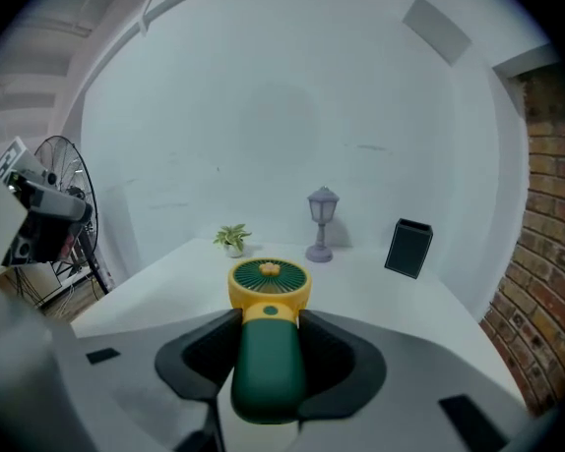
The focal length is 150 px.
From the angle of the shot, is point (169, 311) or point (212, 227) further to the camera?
point (212, 227)

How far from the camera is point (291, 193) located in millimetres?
437

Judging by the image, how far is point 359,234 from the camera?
435 mm

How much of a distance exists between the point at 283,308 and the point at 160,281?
0.355 meters

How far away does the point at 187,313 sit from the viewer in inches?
8.03

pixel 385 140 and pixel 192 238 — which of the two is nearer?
pixel 385 140

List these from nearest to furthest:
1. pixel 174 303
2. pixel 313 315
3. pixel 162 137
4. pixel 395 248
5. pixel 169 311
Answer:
pixel 313 315 → pixel 169 311 → pixel 174 303 → pixel 395 248 → pixel 162 137

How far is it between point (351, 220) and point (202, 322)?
0.447 meters

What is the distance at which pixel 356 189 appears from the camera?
1.314ft

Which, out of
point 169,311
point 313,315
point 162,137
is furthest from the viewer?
point 162,137

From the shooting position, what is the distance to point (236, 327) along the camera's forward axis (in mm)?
83

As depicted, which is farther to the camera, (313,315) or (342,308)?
(342,308)

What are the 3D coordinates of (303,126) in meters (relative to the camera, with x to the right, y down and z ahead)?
(0.062, -0.282, 0.376)

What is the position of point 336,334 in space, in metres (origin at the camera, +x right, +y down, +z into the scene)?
(0.029, 0.056, 0.064)

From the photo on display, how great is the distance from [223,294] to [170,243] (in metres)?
0.524

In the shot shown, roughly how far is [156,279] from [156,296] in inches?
2.85

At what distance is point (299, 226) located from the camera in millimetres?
462

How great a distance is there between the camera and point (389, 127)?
33.1 cm

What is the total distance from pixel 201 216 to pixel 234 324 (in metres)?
0.521

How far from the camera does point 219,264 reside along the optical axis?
36.1cm

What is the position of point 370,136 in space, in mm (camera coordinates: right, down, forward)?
(248, -252, 351)

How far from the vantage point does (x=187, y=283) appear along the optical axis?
0.930ft

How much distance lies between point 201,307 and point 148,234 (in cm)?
68.2
